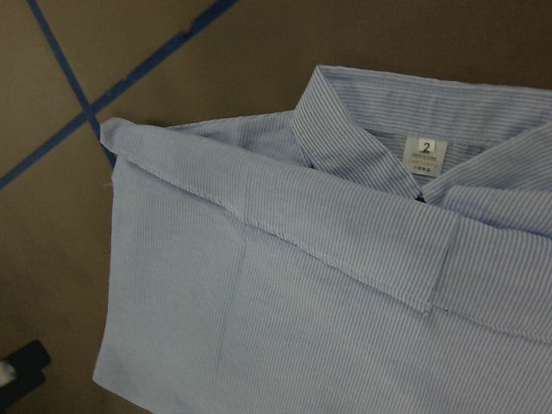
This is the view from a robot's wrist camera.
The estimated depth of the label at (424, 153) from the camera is 0.26 m.
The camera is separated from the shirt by 0.31 m.
